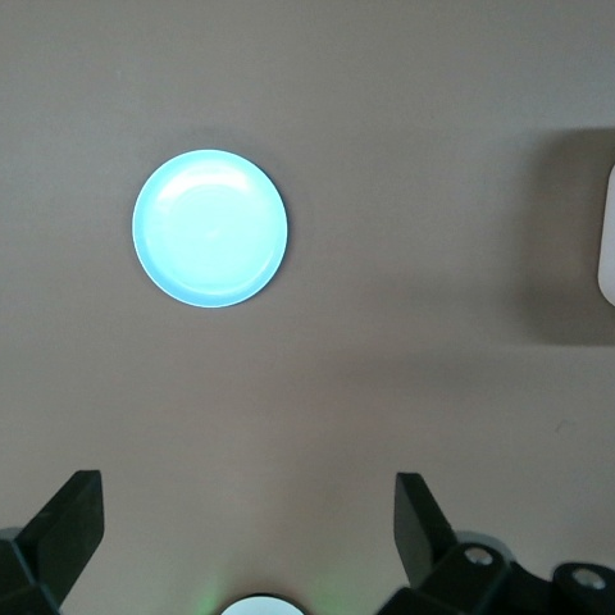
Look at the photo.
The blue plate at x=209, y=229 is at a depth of 24 inches.
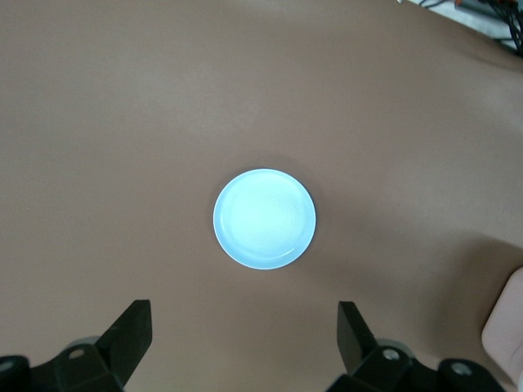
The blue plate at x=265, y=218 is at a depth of 23 inches.
